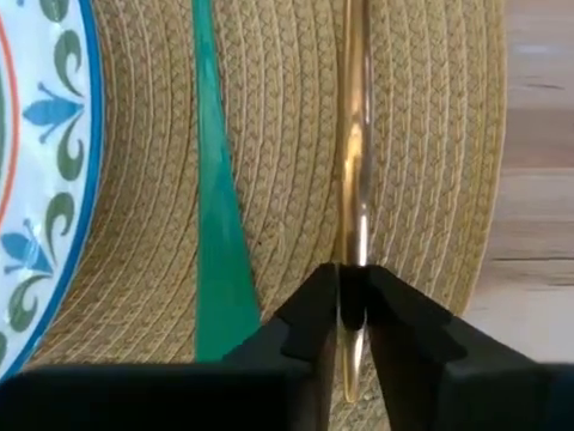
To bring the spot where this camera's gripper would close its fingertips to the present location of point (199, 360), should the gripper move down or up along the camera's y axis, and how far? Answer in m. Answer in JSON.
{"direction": "down", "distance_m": 0.020}

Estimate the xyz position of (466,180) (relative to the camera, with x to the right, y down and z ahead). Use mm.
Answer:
(47, -9, 98)

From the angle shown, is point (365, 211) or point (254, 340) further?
point (365, 211)

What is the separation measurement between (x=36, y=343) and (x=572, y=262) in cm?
13.6

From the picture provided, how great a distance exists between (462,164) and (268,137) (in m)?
0.051

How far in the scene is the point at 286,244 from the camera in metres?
0.103

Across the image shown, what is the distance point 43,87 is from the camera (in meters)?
0.100

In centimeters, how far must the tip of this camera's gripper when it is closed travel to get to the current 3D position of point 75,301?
7.6

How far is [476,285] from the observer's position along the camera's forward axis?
0.099 metres

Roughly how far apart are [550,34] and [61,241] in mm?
134

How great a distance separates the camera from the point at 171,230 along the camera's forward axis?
0.345 ft

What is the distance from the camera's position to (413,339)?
66 millimetres

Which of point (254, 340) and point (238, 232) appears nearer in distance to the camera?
point (254, 340)

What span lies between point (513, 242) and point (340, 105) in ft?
0.192

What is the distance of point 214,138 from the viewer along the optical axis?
101 mm

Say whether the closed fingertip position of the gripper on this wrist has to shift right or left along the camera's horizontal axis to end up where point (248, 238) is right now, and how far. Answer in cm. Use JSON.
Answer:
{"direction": "left", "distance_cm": 3.0}

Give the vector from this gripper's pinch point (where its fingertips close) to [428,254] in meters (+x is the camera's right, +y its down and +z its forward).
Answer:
(0.017, -0.008, -0.008)

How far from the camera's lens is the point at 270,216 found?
0.104m

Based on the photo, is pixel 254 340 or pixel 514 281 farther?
pixel 514 281

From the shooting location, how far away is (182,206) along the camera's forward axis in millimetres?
105

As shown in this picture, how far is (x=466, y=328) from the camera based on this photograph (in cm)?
6.4

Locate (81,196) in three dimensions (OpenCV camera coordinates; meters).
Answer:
(-0.047, -0.004, 0.094)

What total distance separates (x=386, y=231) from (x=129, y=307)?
0.071 m

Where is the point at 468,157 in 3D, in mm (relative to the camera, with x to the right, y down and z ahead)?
(47, -15, 98)

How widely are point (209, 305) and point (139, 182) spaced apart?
0.037 meters
